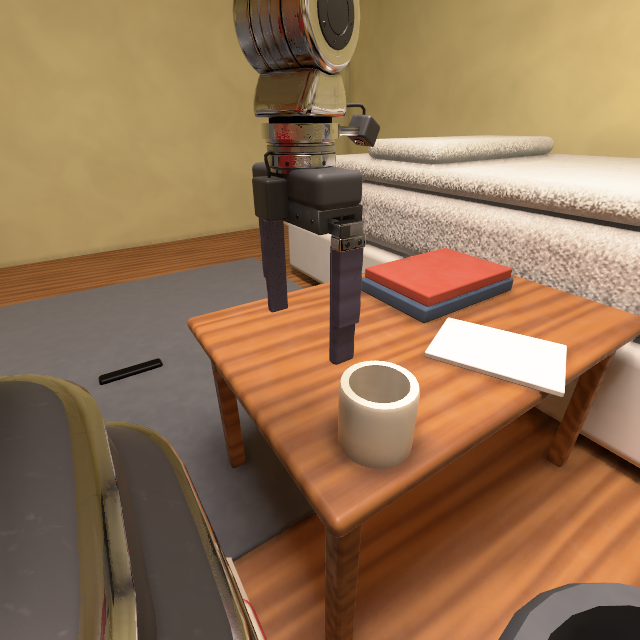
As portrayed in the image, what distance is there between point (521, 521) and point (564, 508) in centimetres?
12.6

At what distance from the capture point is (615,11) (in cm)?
171.3

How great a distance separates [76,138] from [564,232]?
2.85 m

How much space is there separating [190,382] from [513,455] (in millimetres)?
1070

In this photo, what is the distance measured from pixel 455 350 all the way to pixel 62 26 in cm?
294.6

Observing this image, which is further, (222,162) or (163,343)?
(222,162)

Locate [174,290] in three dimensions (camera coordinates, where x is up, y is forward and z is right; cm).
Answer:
(16.6, 205.6, -82.0)

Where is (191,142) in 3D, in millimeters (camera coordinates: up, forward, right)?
(1355, 2787, -981)

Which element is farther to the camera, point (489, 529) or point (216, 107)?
point (216, 107)

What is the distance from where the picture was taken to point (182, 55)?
2.54 metres

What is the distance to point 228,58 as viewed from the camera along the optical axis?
2.70 meters

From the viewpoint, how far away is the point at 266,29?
27.0cm

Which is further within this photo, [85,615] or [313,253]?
[313,253]

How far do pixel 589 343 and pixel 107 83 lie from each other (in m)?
3.00

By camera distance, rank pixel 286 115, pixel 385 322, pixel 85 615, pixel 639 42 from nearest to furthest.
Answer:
pixel 85 615 < pixel 286 115 < pixel 385 322 < pixel 639 42

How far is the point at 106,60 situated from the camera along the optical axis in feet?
7.67

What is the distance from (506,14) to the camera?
2.10 metres

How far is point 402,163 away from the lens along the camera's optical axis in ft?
4.69

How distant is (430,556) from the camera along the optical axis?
801 millimetres

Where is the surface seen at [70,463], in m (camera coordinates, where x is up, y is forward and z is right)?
(-0.082, 0.208, -0.142)

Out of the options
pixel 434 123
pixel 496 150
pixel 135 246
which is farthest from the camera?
pixel 135 246

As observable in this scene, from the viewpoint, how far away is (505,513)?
888 mm

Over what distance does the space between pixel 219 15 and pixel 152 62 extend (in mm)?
594
